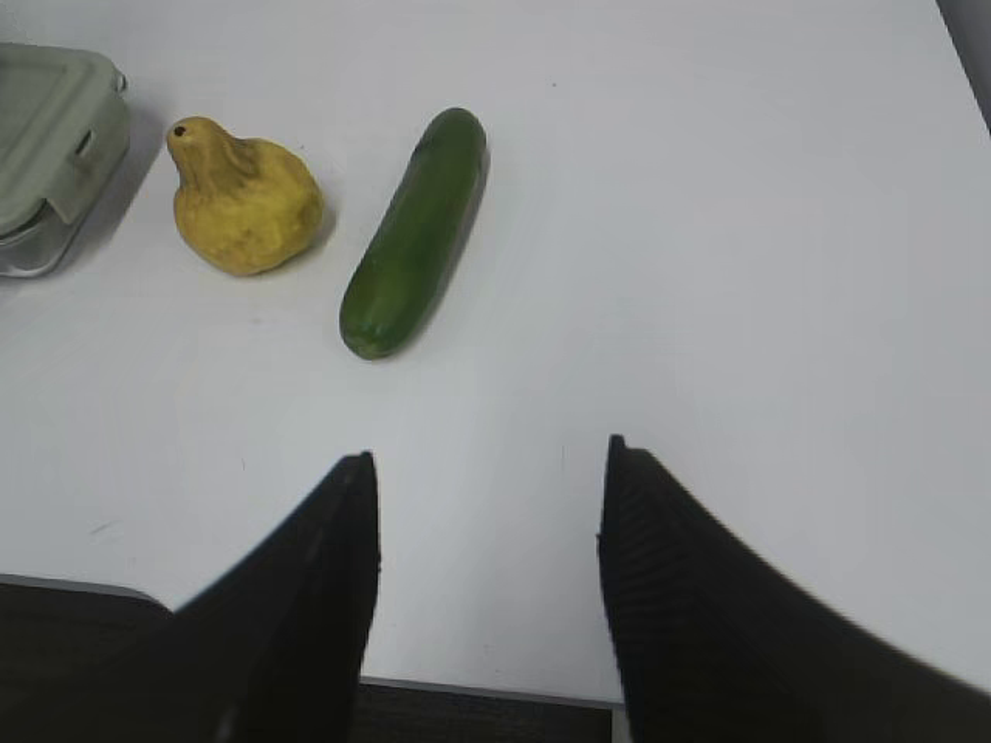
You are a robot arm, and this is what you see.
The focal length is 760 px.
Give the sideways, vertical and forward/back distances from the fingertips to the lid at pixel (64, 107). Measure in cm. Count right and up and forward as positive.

-22, 2, 33

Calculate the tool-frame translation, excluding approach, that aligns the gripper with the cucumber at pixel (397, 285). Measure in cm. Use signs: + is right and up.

-4, -5

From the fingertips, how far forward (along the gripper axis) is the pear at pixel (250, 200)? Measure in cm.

28

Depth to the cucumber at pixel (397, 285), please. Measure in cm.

37

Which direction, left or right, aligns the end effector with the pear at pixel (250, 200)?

left

